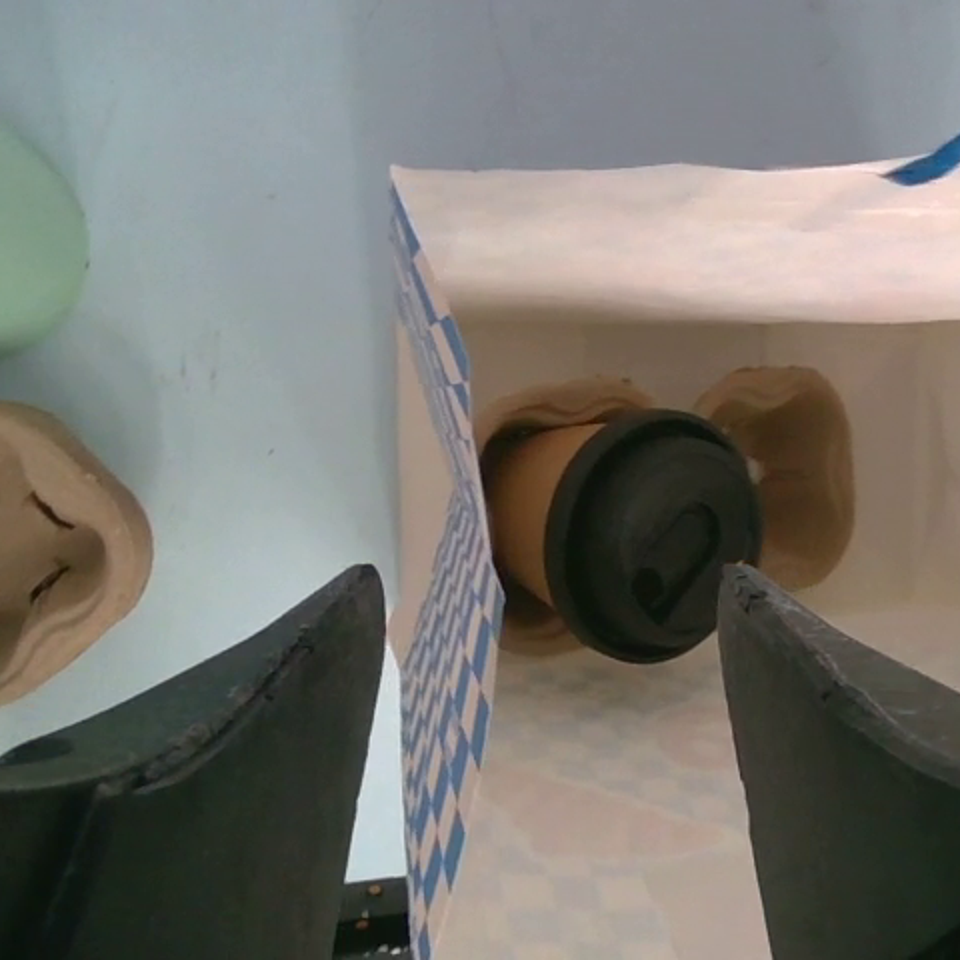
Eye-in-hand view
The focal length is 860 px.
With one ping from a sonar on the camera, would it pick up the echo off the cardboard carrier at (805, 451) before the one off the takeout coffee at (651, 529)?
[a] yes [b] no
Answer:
[b] no
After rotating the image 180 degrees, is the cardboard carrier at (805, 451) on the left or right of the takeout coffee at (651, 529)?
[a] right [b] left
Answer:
[b] left
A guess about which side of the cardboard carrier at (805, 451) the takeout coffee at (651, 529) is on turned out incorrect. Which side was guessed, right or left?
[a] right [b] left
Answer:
[a] right
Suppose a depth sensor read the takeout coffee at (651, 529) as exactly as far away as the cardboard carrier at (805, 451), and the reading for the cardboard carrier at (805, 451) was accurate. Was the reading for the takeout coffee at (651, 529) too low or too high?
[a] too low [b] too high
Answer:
[b] too high
